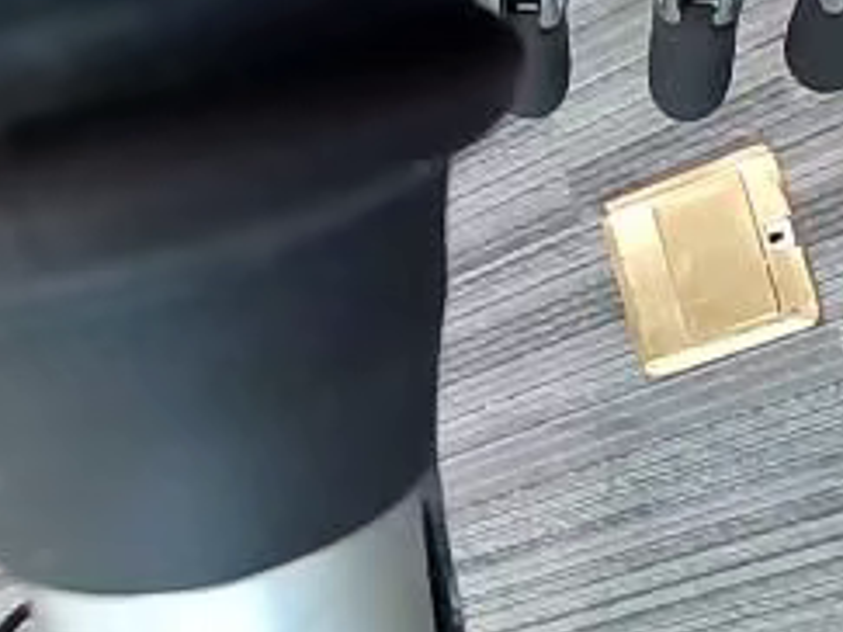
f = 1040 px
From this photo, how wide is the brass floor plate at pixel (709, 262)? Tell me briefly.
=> Somewhere near 11.0 centimetres.
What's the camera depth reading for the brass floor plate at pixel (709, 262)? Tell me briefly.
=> The brass floor plate at pixel (709, 262) sits about 63.1 centimetres away.
